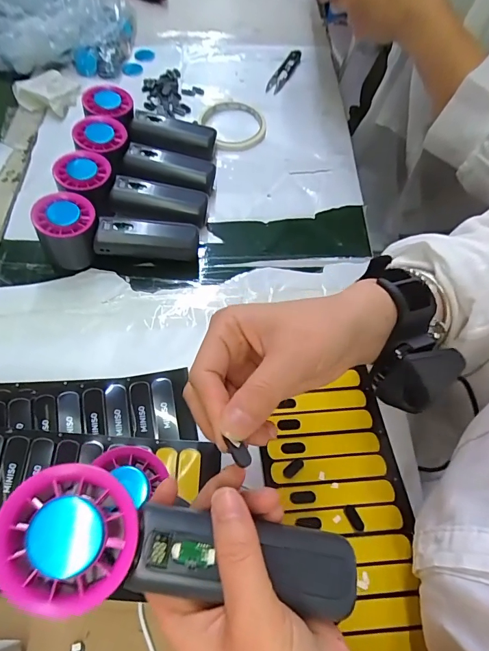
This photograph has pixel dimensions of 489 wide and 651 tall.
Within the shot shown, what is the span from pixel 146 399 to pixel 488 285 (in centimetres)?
26.0

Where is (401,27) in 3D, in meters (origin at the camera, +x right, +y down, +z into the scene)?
(0.148, -0.284, 0.428)

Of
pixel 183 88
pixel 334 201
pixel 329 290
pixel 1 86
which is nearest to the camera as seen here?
pixel 329 290

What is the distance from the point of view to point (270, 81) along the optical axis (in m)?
0.602

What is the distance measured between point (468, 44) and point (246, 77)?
28.5cm

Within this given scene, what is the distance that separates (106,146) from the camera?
1.388 feet

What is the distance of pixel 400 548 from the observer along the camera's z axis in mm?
278

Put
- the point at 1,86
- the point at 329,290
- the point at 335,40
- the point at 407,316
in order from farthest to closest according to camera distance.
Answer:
the point at 335,40 → the point at 1,86 → the point at 329,290 → the point at 407,316

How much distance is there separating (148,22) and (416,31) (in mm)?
455

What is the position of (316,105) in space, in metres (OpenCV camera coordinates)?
(0.093, -0.292, 0.576)

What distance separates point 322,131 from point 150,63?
0.932 feet

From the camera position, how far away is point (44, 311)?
0.370 meters

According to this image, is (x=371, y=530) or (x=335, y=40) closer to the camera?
(x=371, y=530)

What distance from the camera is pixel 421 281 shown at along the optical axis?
271 mm

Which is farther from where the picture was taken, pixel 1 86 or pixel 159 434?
pixel 1 86

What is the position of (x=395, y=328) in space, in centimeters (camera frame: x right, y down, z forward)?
(9.3, 0.4, 25.7)

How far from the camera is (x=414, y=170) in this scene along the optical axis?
529mm

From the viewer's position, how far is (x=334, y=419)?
33.2 cm

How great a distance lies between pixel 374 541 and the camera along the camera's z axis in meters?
0.278

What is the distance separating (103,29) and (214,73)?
16.8cm

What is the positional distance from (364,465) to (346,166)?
1.203 ft

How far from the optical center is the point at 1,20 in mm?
549

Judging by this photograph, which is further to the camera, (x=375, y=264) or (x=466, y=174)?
(x=466, y=174)
